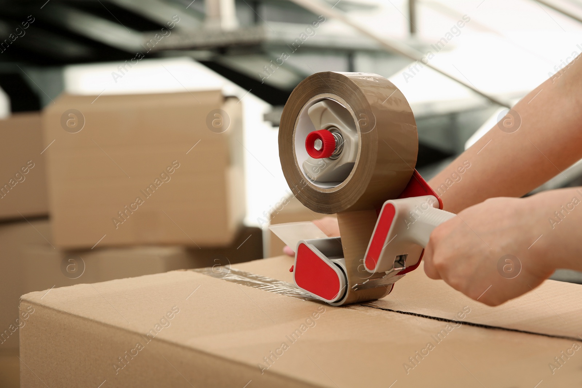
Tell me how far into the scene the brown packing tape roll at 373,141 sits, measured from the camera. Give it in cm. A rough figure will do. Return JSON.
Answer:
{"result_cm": 54}
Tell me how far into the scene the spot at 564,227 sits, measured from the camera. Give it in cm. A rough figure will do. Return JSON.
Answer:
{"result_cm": 48}
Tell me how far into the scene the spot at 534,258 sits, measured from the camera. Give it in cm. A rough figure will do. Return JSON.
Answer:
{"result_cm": 49}
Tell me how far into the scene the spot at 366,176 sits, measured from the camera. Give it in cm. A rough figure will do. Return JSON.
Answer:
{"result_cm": 54}
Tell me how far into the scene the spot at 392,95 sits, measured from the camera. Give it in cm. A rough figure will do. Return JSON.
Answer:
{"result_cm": 56}
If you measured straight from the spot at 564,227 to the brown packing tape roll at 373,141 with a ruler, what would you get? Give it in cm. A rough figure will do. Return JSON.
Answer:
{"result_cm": 15}
